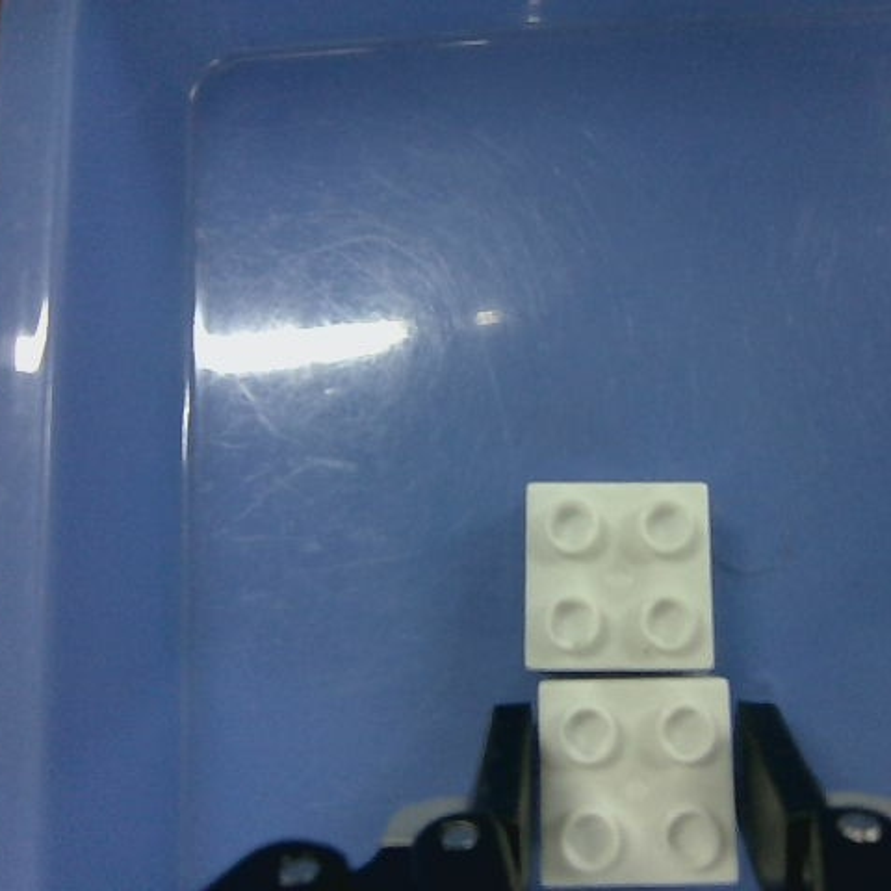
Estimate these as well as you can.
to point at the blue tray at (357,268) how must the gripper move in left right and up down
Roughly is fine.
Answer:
Left by 0.06 m, up by 0.09 m.
